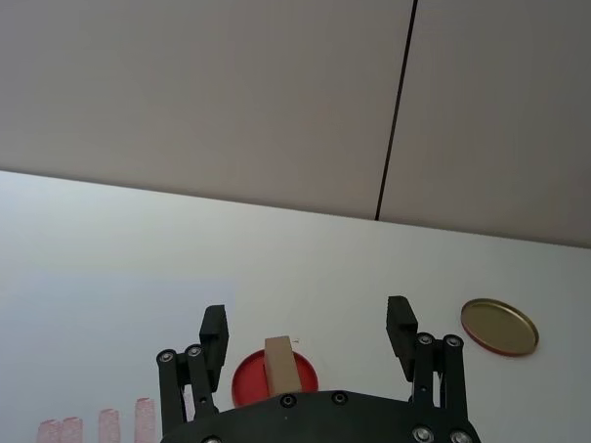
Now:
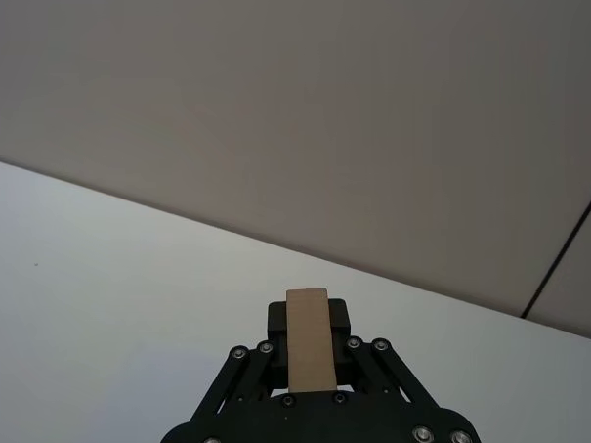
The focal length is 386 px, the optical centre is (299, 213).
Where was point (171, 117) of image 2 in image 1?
[55, 92]
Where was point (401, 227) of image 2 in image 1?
[266, 161]
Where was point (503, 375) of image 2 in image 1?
[352, 255]
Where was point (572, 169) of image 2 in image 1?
[377, 90]
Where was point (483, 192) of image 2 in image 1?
[321, 119]
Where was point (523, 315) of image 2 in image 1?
[376, 217]
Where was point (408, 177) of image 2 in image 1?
[263, 116]
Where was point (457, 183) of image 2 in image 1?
[301, 115]
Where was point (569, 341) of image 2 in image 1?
[405, 230]
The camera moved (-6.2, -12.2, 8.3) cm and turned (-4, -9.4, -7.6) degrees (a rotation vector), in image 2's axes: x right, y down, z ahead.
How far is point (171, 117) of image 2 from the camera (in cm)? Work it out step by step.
Match in image 1: (55, 92)
Lens distortion: small
Without the rotation = (55, 92) rotated by (4, 9.4, 7.6) degrees = (149, 47)
Disparity in y = 47 − 117 = -70 px
Pixels from centre = 47 − 213 = -166 px
Depth = (focal length × move down − pixels from centre × move ahead) ÷ disparity = (386 × (-12.2) − (-166) × 8.3) ÷ (-70) = (-4709.2 − (-1377.8)) ÷ (-70) = -3331.4 ÷ (-70) = 47.6 cm
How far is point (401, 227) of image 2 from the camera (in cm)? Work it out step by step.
Match in image 1: (266, 161)
Lens distortion: small
Without the rotation = (266, 161) rotated by (4, 9.4, 7.6) degrees = (338, 133)
Disparity in y = 133 − 227 = -94 px
Pixels from centre = 133 − 213 = -80 px
Depth = (focal length × move down − pixels from centre × move ahead) ÷ disparity = (386 × (-12.2) − (-80) × 8.3) ÷ (-94) = (-4709.2 − (-664)) ÷ (-94) = -4045.2 ÷ (-94) = 43.0 cm
